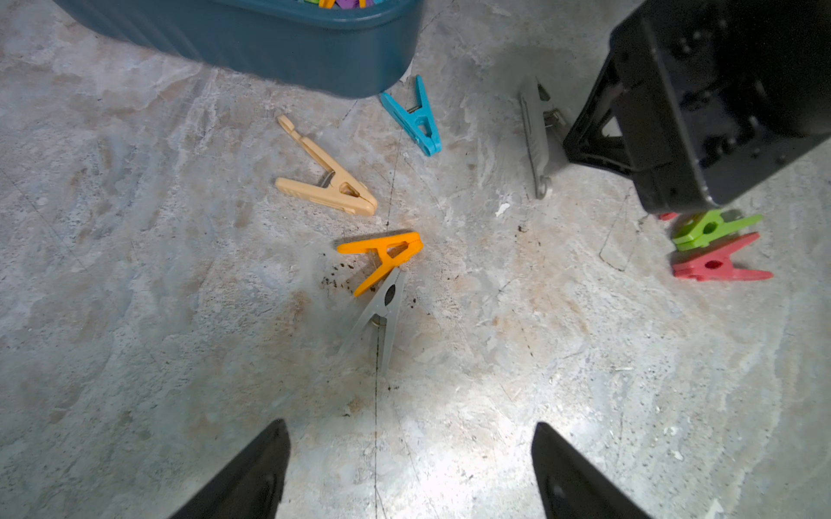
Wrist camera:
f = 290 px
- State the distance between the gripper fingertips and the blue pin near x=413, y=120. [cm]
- ~15.9 centimeters
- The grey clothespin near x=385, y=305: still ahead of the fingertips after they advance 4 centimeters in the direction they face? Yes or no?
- yes
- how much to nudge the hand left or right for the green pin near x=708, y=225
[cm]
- 18.9 centimeters right
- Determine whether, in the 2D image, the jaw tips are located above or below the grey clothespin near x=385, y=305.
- below
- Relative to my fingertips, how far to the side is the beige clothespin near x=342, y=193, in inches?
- 1.5 inches left
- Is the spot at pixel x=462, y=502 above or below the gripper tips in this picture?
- below
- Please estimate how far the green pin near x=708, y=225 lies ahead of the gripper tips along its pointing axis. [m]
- ~0.111 meters
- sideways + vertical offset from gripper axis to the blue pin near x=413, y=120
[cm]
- 0.2 centimeters right, 8.1 centimeters up
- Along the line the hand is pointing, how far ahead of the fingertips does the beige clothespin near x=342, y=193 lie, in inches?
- ~4.1 inches
